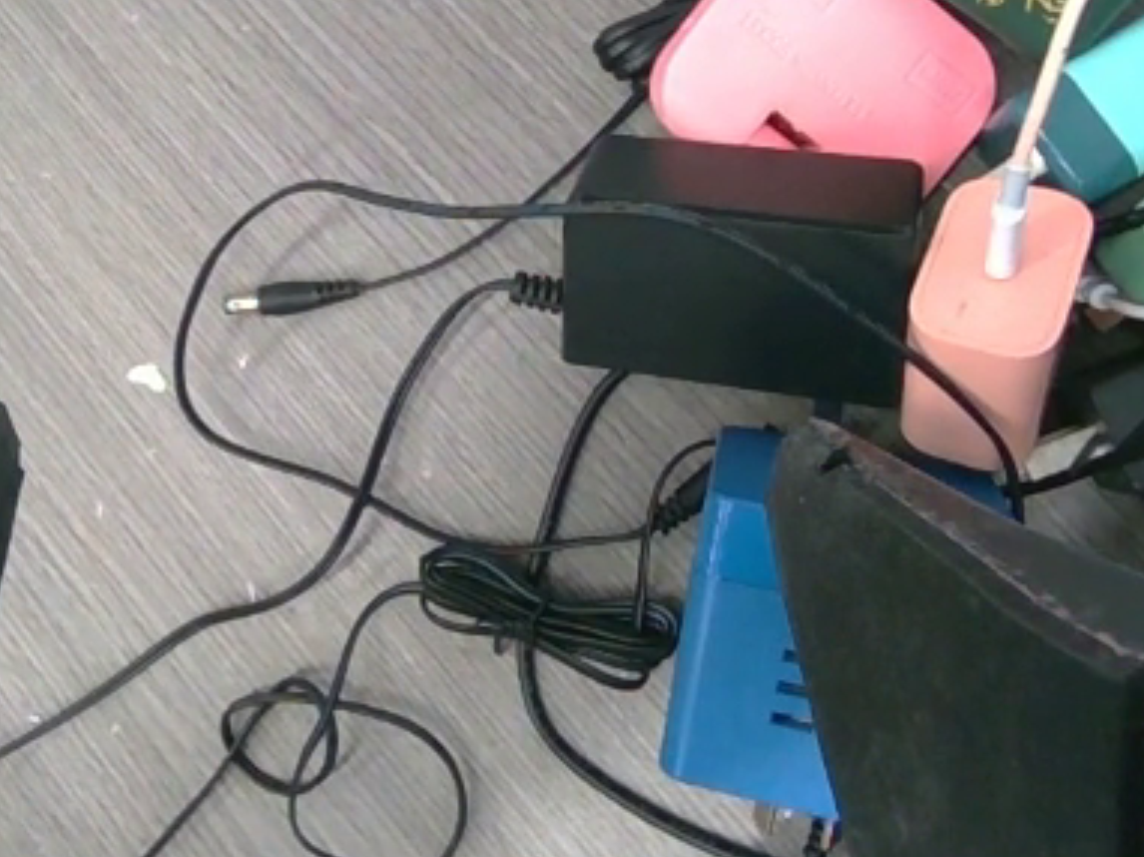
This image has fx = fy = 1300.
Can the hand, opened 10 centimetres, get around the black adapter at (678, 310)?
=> Yes.
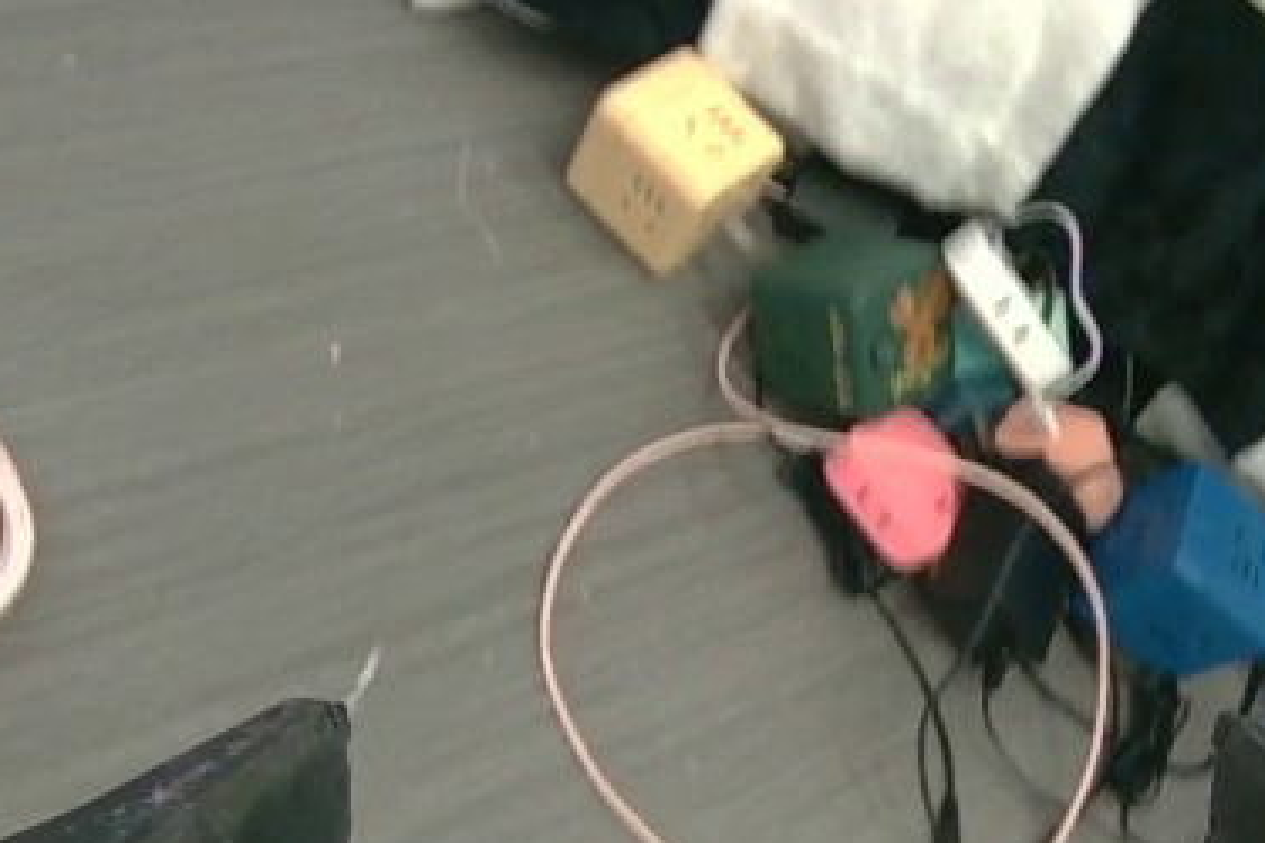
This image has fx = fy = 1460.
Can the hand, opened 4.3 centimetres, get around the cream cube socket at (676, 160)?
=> No.
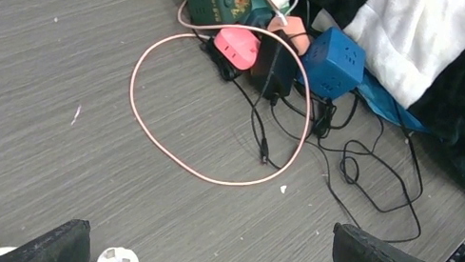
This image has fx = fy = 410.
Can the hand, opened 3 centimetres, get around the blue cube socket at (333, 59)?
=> No.
